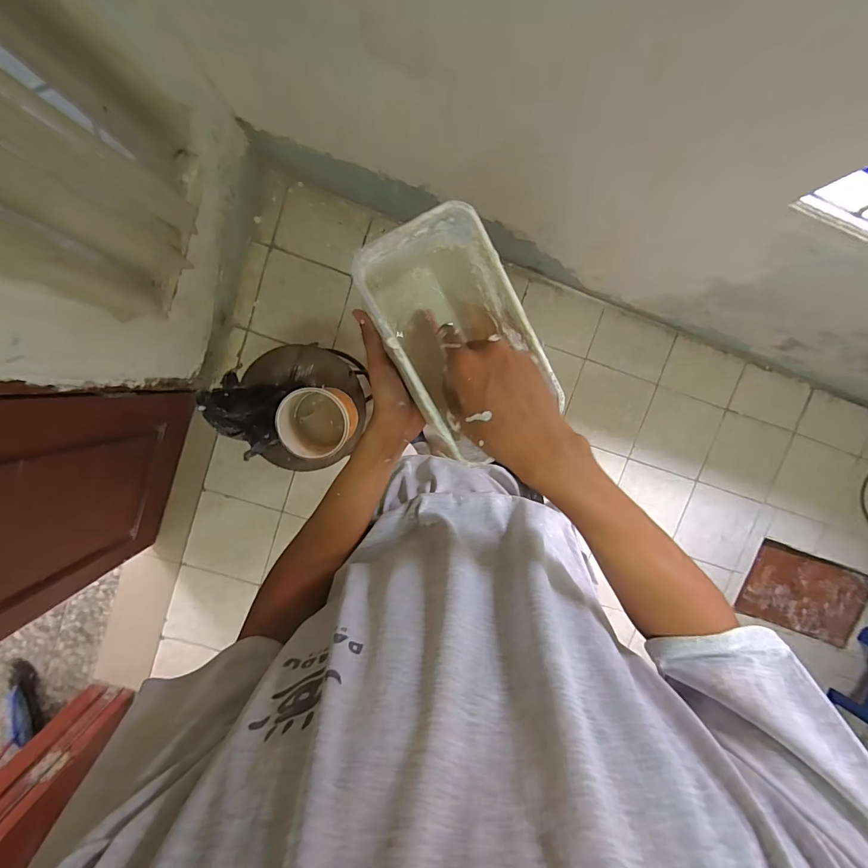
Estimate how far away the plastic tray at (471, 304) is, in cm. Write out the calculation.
Edges: (377, 237), (490, 461)
Actual size ≈ 23.8 cm
Size in pixels = √((490 - 377)² + (461 - 237)²) = 251 px
Focal length ≈ 400 px
Distance from the camera = focal length × actual size / size in pixels = 400 × 23.8 / 251 = 37.9 cm
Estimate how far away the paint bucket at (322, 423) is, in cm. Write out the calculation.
Edges: (274, 422), (358, 422)
Actual size ≈ 20.6 cm
Size in pixels = 358 - 274 = 84 px
Distance from the camera = focal length × actual size / size in pixels = 400 × 20.6 / 84 = 98.1 cm
